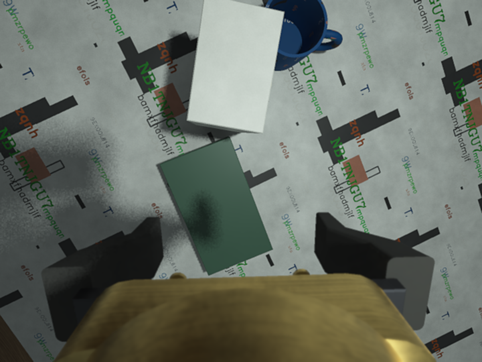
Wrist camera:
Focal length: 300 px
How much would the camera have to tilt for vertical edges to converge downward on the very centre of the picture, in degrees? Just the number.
11
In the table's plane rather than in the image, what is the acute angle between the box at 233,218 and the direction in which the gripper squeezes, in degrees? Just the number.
70
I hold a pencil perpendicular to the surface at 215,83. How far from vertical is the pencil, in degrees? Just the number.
0
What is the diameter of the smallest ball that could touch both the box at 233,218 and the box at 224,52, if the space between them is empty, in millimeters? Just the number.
8
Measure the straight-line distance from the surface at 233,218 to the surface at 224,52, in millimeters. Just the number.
225
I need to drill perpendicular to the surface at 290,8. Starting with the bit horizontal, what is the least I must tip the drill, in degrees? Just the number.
1
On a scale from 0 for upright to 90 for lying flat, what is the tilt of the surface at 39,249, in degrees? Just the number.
90
